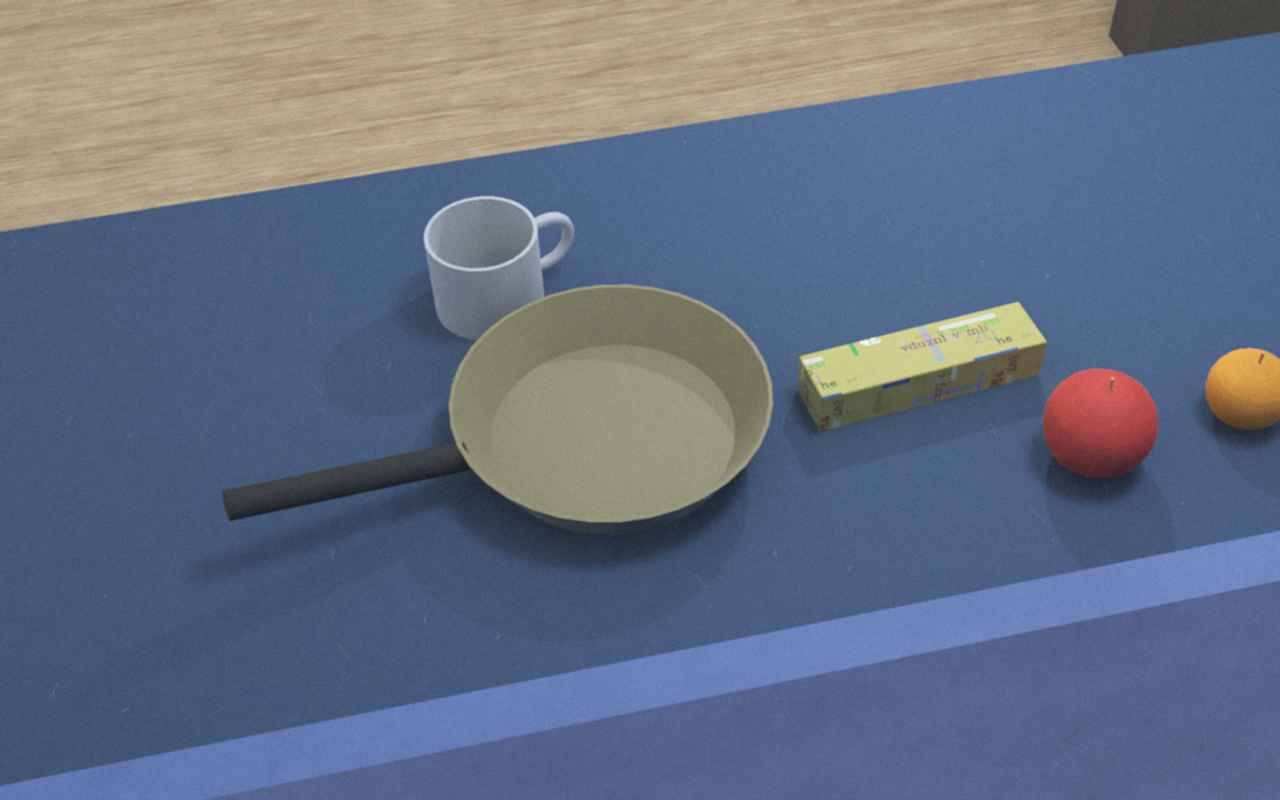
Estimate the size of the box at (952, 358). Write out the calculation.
Real size ≈ 19.2 cm
Endpoints: (801, 396), (1042, 336)
Size in the image = sqrt((1042 - 801)^2 + (396 - 336)^2) = 248 px
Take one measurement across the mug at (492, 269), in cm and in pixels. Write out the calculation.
Real size ≈ 9.9 cm
Endpoints: (426, 252), (542, 283)
Size in the image = sqrt((542 - 426)^2 + (283 - 252)^2) = 120 px
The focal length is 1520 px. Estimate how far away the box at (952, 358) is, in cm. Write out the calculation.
Distance = focal length * real size / size in the image = 1520 * 19.2 / 248 = 117.7 cm
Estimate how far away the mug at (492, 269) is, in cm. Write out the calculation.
Distance = focal length * real size / size in the image = 1520 * 9.9 / 120 = 125.4 cm
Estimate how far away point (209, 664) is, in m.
1.030
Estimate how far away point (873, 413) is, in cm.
115.9
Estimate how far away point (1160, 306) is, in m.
1.238
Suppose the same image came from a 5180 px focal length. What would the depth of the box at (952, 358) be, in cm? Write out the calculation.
Distance = focal length * real size / size in the image = 5180 * 19.2 / 248 = 401.0 cm
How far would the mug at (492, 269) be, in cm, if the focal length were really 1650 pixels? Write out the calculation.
Distance = focal length * real size / size in the image = 1650 * 9.9 / 120 = 136.1 cm
